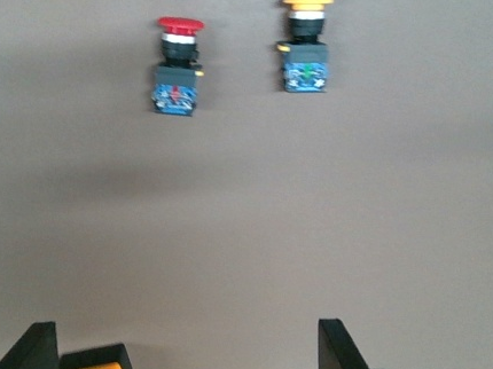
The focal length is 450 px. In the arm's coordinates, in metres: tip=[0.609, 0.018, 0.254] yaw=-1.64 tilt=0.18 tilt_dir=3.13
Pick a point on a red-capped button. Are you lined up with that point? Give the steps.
Red-capped button: pixel (177, 26)
Spot straight below the gripper: (198, 150)
Gap right in the picture ≈ -0.014 m
Gap up in the picture ≈ 0.108 m
Picture right, in the arm's axes = (cos(yaw), sin(yaw)) = (cos(-1.64), sin(-1.64)) = (-0.069, -0.998)
Picture up, in the arm's axes = (-sin(yaw), cos(yaw)) = (0.998, -0.069)
Move = gap right · picture right + gap up · picture up = -0.014 · (-0.069, -0.998) + 0.108 · (0.998, -0.069) = (0.109, 0.007) m
Target = tip + move = (0.609, 0.018) + (0.109, 0.007) = (0.718, 0.025) m
Length of the move = √(0.109² + 0.007²) = 0.109 m
Lined up (within 0.02 m)? 0.109 ≥ 0.02, so no
